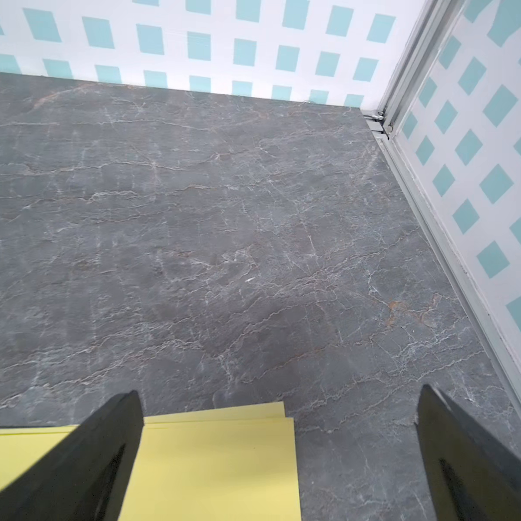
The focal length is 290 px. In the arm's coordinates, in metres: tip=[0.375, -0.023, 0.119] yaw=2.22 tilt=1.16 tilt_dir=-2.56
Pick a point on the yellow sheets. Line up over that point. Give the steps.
Yellow sheets: pixel (214, 464)
Spot straight below the gripper: (245, 460)
Gap right in the image ~ -0.018 m
Gap up in the image ~ -0.002 m
Image right, in the arm's axes = (cos(yaw), sin(yaw)) = (cos(2.22), sin(2.22)) = (-0.605, 0.797)
Image up, in the arm's axes = (-sin(yaw), cos(yaw)) = (-0.797, -0.605)
Move = gap right * image right + gap up * image up = -0.018 * (-0.605, 0.797) + (-0.002) * (-0.797, -0.605) = (0.012, -0.013) m
Target = tip + move = (0.375, -0.023) + (0.012, -0.013) = (0.387, -0.036) m
Distance to move = sqrt(0.012**2 + (-0.013)**2) = 0.018 m
Already lined up (within 0.02 m)? 0.018 < 0.02, so yes
